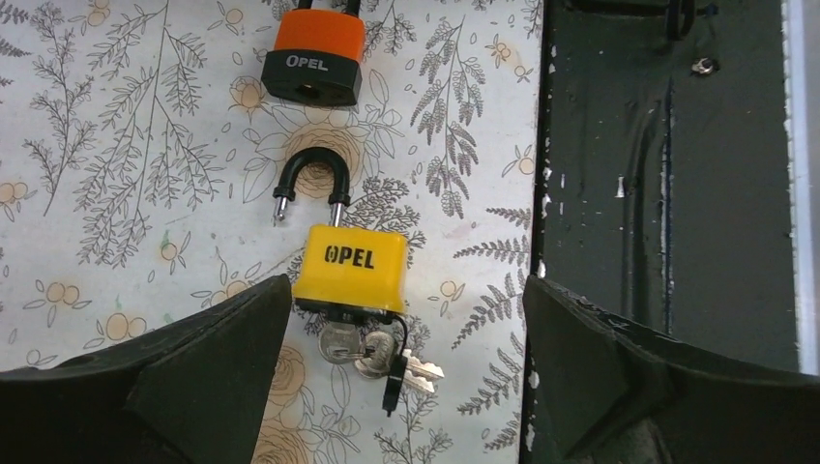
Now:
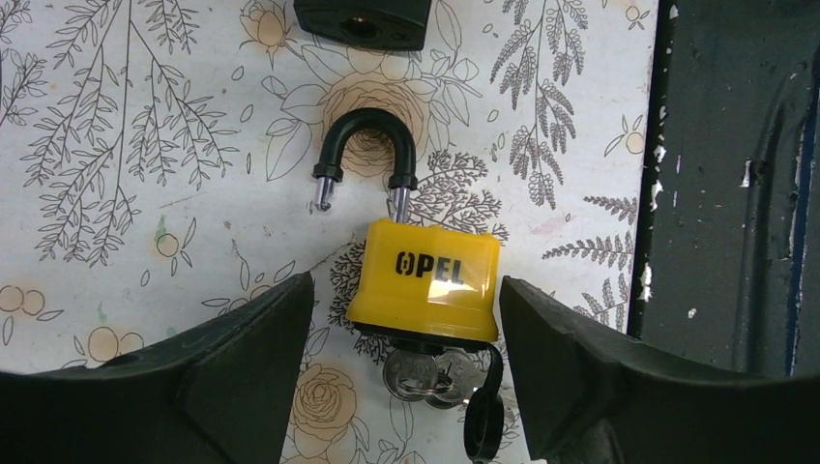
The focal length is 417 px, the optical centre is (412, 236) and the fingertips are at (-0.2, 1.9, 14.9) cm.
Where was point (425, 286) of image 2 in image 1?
[345, 270]
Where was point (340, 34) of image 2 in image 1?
[297, 96]
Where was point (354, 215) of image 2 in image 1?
[306, 226]
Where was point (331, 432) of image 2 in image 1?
[284, 398]
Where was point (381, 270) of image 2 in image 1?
[314, 259]
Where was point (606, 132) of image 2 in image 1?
[503, 159]
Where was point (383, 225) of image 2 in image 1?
[317, 227]
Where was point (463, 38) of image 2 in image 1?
[390, 95]
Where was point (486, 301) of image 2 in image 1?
[393, 280]
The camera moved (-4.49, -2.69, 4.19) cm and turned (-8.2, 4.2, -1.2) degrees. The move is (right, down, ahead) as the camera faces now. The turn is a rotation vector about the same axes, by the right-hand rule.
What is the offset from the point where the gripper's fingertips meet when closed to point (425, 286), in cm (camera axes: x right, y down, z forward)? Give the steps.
Same point in image 1: (345, 270)
Lens distortion: small
Corrected for the turn = (345, 270) rotated by (8.2, -4.2, 1.2) degrees = (313, 208)
Shift in x = 313 − 425 = -112 px
Pixels from centre = 313 − 412 = -99 px
Depth = (focal length × move right − pixels from centre × move ahead) ÷ shift = (417 × (-4.49) − (-99) × 4.19) ÷ (-112) = (-1872.33 − (-414.81)) ÷ (-112) = -1457.52 ÷ (-112) = 13.0 cm
Right of the camera = (x − centre x) × depth ÷ focal length = (425 − 412) × 13.0 ÷ 417 = 0.4 cm
Down from the camera = (y − centre y) × depth ÷ focal length = (286 − 236) × 13.0 ÷ 417 = 1.6 cm
Offset = (right, down, depth) − fingertips = (0.4, 1.6, 13.0) − (-0.2, 1.9, 14.9) = (0.6, -0.3, -1.9) cm
Would closing now pinch that exact spot? maybe
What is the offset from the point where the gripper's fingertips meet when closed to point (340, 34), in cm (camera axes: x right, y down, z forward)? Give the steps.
Same point in image 1: (297, 96)
Lens distortion: small
Corrected for the turn = (297, 96) rotated by (8.2, -4.2, 1.2) degrees = (259, 18)
Shift in x = 259 − 340 = -81 px
Pixels from centre = 259 − 412 = -153 px
Depth = (focal length × move right − pixels from centre × move ahead) ÷ shift = (417 × (-4.49) − (-153) × 4.19) ÷ (-81) = (-1872.33 − (-641.07)) ÷ (-81) = -1231.26 ÷ (-81) = 15.2 cm
Right of the camera = (x − centre x) × depth ÷ focal length = (340 − 412) × 15.2 ÷ 417 = -2.6 cm
Down from the camera = (y − centre y) × depth ÷ focal length = (34 − 236) × 15.2 ÷ 417 = -7.4 cm
Offset = (right, down, depth) − fingertips = (-2.6, -7.4, 15.2) − (-0.2, 1.9, 14.9) = (-2.4, -9.3, 0.3) cm
Would closing now pinch that exact spot? no
